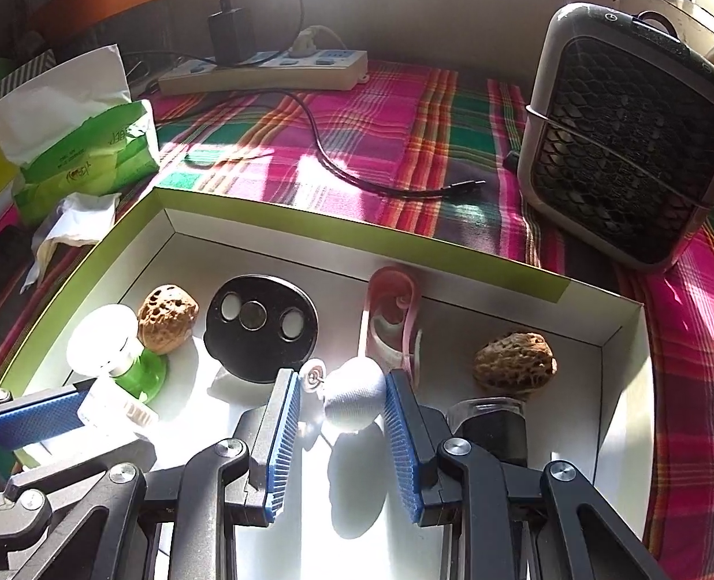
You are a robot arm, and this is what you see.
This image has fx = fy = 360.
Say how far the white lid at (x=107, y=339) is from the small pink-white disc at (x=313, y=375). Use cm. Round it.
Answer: 8cm.
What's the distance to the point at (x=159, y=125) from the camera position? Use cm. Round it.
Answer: 30cm.
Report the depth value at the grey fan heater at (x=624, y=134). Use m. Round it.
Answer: 0.12m.
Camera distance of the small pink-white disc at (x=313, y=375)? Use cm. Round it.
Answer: 12cm.
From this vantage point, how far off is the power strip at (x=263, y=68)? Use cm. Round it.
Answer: 31cm.
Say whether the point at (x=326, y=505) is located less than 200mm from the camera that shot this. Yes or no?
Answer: Yes.
